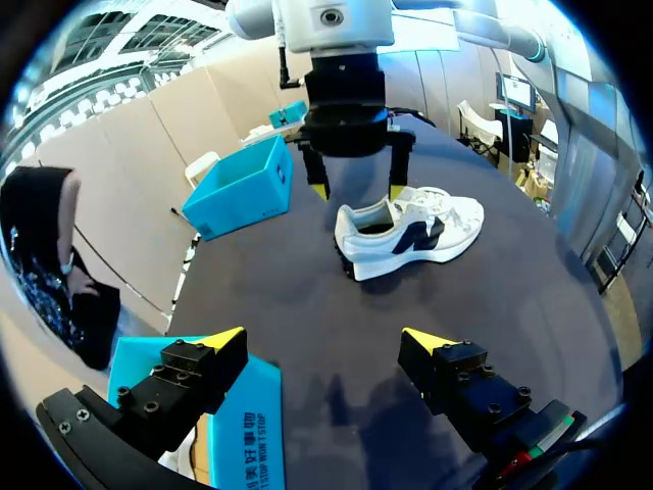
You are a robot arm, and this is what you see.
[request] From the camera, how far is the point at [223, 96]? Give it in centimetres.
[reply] 192.2 centimetres.
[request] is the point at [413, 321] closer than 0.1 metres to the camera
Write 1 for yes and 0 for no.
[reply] 0
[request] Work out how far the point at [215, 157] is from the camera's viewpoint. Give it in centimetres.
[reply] 205.8 centimetres.
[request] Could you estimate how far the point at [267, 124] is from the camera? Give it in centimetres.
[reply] 221.7 centimetres.
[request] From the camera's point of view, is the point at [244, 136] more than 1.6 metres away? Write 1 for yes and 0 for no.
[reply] 1
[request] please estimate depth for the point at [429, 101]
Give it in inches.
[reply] 67.3 inches.
